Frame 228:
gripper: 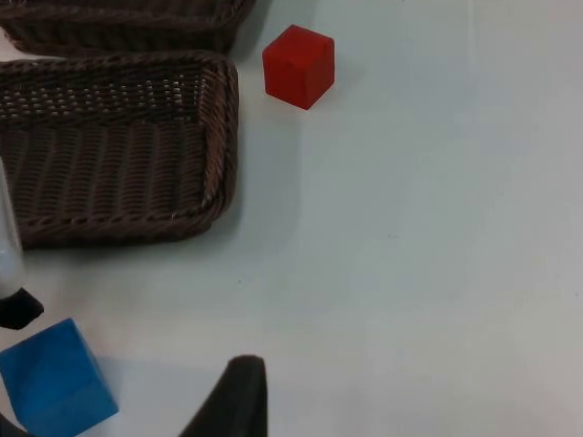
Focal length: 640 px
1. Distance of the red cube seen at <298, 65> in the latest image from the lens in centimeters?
56.0
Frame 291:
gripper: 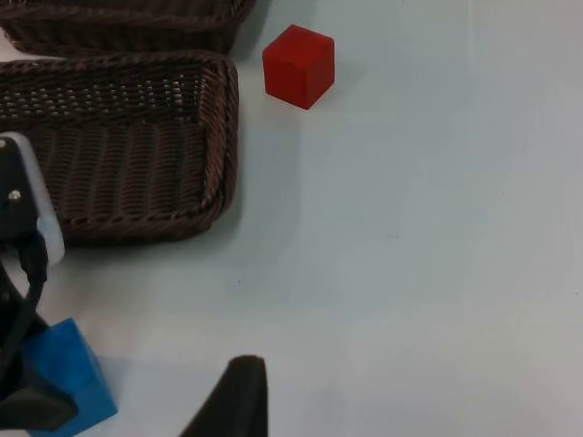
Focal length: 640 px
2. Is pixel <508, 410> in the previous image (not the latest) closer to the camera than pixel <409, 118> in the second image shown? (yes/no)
Yes.
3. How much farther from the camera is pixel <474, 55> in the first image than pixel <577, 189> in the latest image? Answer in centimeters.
12.4
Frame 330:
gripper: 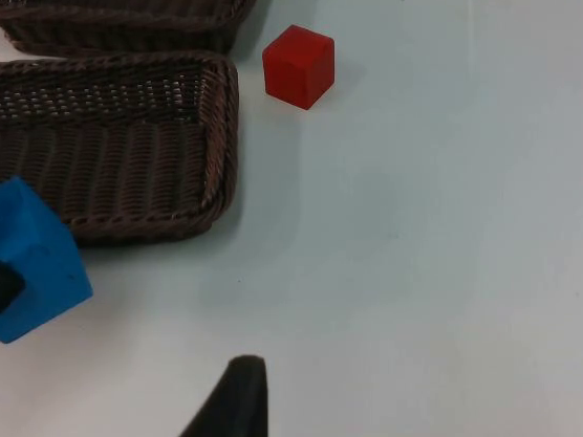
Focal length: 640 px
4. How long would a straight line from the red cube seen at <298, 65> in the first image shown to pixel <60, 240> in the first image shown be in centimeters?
24.7
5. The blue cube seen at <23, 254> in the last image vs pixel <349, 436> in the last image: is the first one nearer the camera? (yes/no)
Yes.
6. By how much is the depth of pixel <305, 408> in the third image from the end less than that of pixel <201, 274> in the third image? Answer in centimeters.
7.4
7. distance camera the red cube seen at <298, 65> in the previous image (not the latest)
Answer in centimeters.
56.0
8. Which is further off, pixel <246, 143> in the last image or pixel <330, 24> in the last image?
pixel <330, 24> in the last image
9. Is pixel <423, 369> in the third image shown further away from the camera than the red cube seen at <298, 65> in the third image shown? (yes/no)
No.
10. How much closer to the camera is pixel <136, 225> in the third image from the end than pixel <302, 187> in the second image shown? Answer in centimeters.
9.2
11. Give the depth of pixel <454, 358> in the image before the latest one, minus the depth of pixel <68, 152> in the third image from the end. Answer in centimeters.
-13.3
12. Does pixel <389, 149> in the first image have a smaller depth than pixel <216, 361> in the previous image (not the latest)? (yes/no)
No.
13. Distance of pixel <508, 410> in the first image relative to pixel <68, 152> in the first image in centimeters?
40.1
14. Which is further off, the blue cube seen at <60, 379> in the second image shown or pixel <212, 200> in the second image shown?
pixel <212, 200> in the second image shown
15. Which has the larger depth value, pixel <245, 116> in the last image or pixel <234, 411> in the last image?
pixel <245, 116> in the last image
